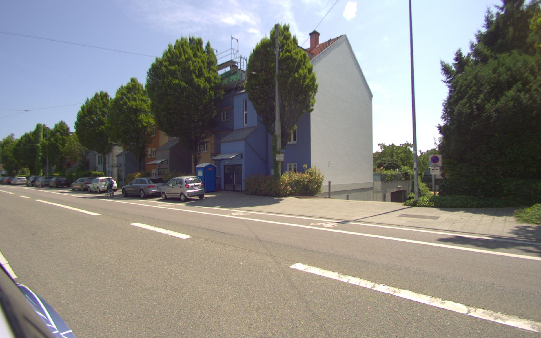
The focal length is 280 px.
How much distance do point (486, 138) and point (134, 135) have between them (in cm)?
3054

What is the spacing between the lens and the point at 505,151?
11947mm

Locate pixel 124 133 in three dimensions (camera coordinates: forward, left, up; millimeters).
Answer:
(30858, 15563, 3740)

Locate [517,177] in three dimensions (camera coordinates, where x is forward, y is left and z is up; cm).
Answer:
(1166, -1040, -39)

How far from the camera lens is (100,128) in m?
37.2

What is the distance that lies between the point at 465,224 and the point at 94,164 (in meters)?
54.5

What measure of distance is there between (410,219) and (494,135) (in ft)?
24.2

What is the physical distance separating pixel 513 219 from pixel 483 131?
5.06m

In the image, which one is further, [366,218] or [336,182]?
[336,182]

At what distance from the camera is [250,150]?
21.8m

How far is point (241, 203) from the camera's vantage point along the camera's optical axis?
15.5m

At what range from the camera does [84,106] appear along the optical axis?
3883 centimetres

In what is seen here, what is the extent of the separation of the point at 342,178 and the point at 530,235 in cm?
1701

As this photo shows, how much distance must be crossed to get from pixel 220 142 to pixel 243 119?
106 inches

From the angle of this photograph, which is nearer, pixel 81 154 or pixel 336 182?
pixel 336 182

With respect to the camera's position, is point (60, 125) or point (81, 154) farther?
point (60, 125)

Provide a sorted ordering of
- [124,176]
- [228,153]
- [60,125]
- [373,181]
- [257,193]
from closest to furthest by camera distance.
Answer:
1. [257,193]
2. [228,153]
3. [373,181]
4. [124,176]
5. [60,125]

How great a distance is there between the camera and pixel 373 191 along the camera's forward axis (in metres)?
28.8

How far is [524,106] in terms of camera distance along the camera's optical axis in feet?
35.7

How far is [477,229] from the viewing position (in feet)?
25.4

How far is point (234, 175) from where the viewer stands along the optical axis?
21.9 meters

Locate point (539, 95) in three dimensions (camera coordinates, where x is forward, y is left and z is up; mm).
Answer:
(10823, -10500, 2707)

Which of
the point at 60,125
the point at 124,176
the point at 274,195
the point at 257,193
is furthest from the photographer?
the point at 60,125
